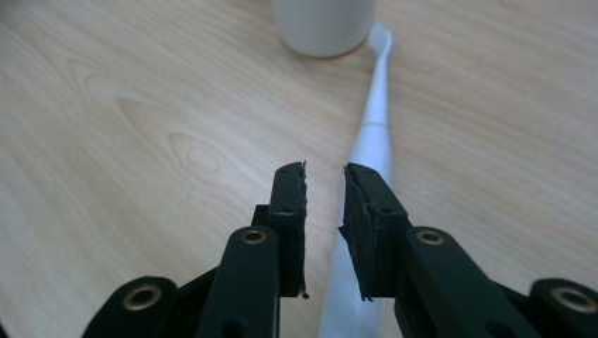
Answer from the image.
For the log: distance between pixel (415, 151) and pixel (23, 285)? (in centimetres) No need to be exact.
23 cm
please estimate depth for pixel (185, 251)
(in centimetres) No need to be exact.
17 cm
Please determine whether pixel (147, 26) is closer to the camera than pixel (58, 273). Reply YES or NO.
NO
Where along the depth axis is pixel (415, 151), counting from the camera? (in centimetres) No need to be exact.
18 cm
